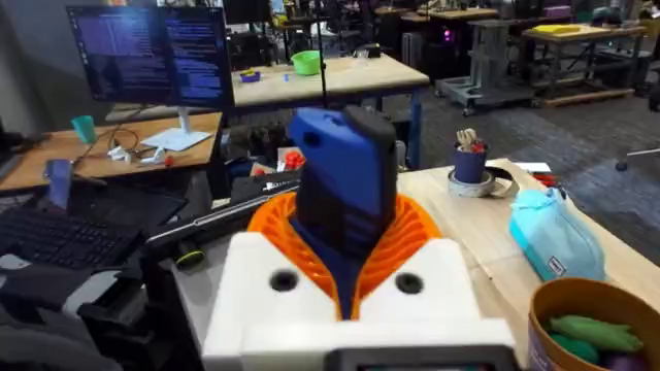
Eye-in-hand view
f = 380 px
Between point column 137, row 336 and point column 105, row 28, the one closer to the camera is point column 137, row 336.
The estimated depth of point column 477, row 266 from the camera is sixty-seven centimetres.
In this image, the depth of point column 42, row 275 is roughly forty centimetres.
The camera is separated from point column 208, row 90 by one hundred forty-one centimetres.
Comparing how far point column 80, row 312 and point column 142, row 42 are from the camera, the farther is point column 142, row 42.
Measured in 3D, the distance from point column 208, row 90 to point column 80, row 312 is one hundred eighteen centimetres.
